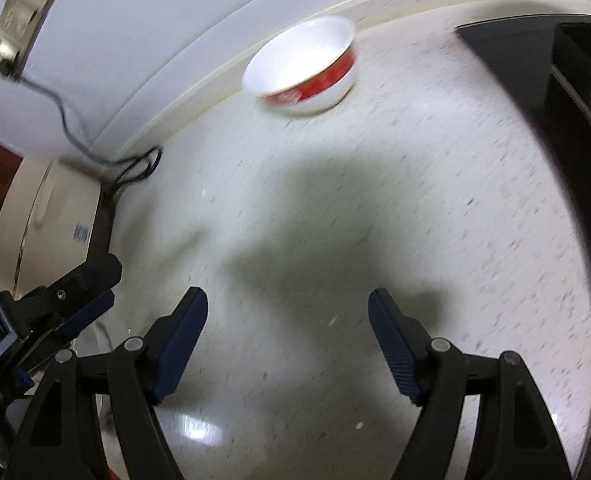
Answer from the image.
Does the point at (x=404, y=387) lie farther from the camera than the point at (x=400, y=35)? Write 1 for yes and 0 for no.
0
how far the point at (x=400, y=35) from the point at (x=484, y=96)
Use m. Just the number.
0.131
What distance is the point at (x=484, y=96) from the camera at in m? Just the number.
0.147
I want the one farther from the camera, the point at (x=273, y=69) or the point at (x=333, y=69).
point at (x=273, y=69)
What distance is the point at (x=181, y=275) from the camera at in m? Just the number.
0.260
Is the separation between the point at (x=59, y=211) and the camera under 0.2 m? Write 1 for yes and 0 for no.
0
How far does the point at (x=333, y=69) sit from the point at (x=181, y=275) in m? Just the number.
0.242
